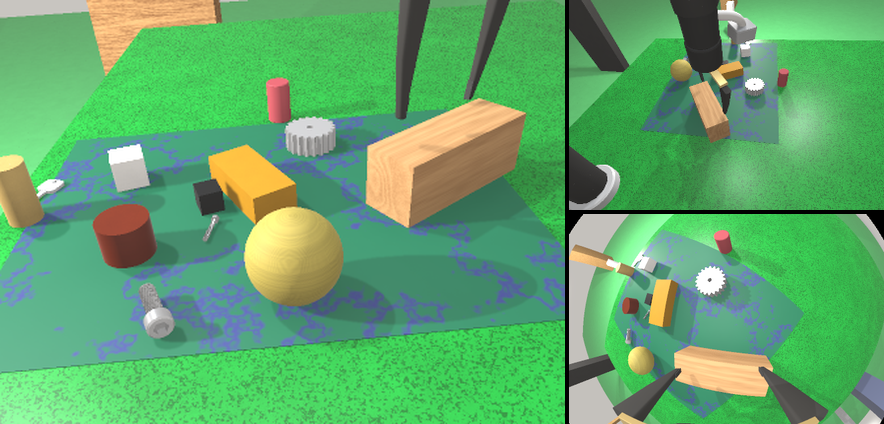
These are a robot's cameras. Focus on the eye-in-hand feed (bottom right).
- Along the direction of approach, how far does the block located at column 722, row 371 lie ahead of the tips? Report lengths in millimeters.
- 12 millimeters
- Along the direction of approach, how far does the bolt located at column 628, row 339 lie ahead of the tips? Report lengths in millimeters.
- 103 millimeters
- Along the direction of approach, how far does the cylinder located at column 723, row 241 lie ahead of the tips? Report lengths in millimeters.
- 34 millimeters
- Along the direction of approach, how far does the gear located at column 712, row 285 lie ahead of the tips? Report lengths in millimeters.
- 54 millimeters
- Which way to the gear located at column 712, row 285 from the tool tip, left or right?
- left
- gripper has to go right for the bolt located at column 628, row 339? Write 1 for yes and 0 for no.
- 0
